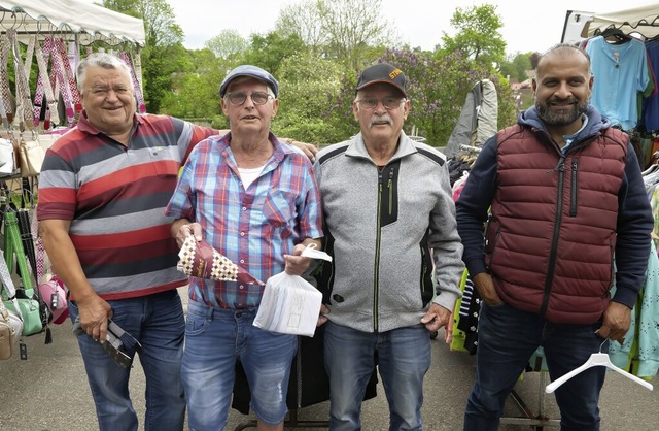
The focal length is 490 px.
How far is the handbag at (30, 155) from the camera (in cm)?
350.6
